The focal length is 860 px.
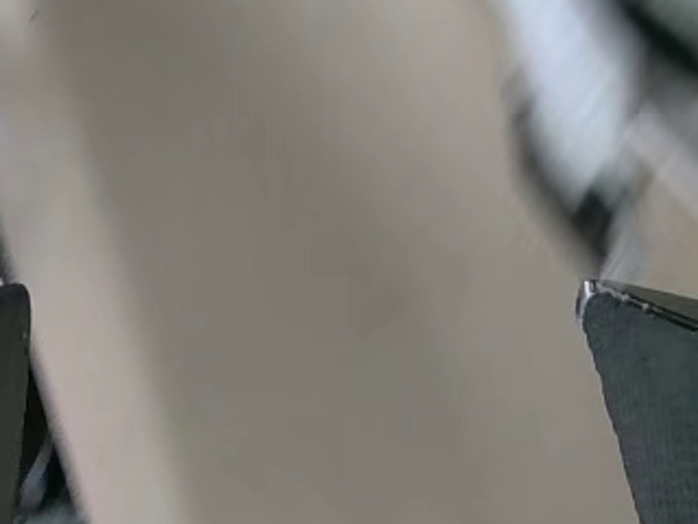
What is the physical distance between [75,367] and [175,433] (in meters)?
0.037

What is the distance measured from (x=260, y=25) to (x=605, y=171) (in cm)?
9.1

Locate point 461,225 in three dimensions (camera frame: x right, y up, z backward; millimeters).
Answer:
(19, 6, -152)

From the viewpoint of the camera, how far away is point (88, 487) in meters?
0.188

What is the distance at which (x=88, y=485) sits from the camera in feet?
0.619

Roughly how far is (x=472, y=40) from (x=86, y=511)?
0.129m

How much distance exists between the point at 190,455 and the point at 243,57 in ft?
0.288

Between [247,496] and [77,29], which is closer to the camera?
[247,496]

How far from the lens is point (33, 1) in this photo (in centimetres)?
24.0

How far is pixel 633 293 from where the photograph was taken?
0.098m

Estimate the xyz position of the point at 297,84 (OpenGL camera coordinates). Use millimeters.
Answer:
(-11, 38, -180)

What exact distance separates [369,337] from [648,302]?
0.070 m

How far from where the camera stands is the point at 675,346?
8.8 cm

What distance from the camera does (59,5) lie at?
0.765 ft

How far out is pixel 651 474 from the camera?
0.315 ft

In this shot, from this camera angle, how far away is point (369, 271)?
0.161 m

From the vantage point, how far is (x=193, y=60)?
199 mm

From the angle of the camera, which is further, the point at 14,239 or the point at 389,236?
the point at 14,239

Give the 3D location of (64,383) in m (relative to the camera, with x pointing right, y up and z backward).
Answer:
(-0.069, -0.029, -0.200)

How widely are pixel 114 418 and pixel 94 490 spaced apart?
0.017 metres
